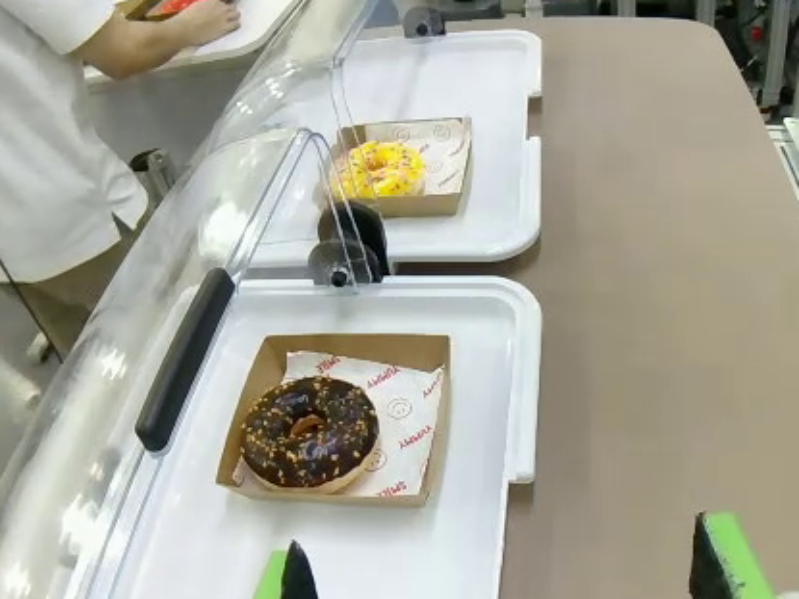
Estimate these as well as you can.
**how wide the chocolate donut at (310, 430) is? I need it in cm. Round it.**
~9 centimetres.

